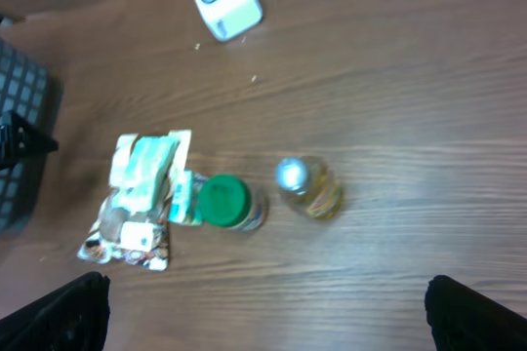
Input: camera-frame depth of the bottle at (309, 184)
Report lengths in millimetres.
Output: 300 millimetres
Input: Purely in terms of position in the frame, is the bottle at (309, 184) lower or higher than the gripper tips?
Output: higher
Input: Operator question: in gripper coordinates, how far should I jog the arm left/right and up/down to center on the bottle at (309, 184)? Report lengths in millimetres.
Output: 31 millimetres right; 63 millimetres down
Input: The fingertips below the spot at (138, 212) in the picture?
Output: yes
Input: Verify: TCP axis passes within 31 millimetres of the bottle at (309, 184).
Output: no
